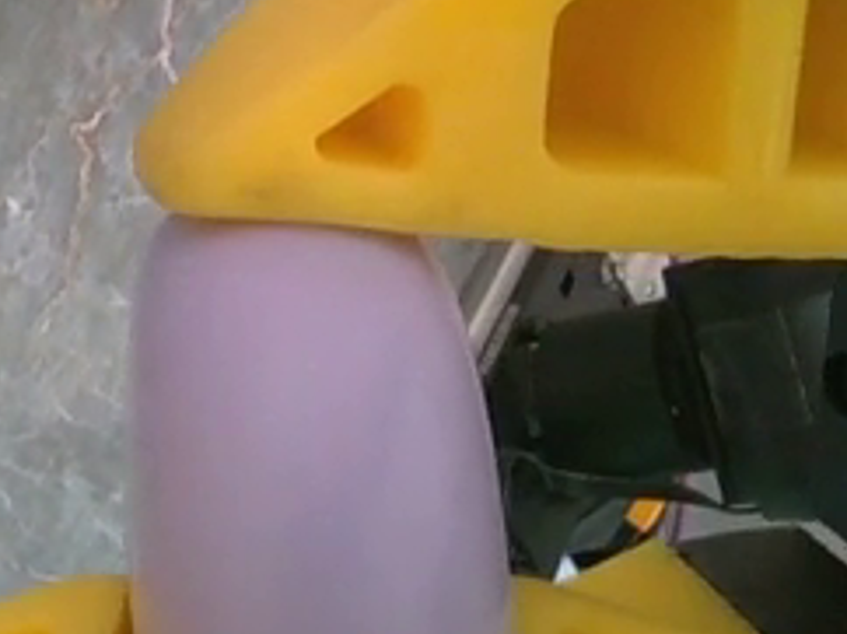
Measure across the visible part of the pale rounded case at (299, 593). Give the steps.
Real size ~ 2.0 cm
Endpoints: (134, 593), (512, 593)
Size in the image = 512 - 134 = 378 px
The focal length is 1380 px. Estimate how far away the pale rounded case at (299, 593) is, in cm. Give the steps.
Distance = focal length * real size / size in the image = 1380 * 2.0 / 378 = 7.3 cm
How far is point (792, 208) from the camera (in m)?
0.075
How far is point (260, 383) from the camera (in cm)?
7.0
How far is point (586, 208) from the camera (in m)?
0.076
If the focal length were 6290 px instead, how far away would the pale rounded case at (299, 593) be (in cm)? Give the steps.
Distance = focal length * real size / size in the image = 6290 * 2.0 / 378 = 33.3 cm
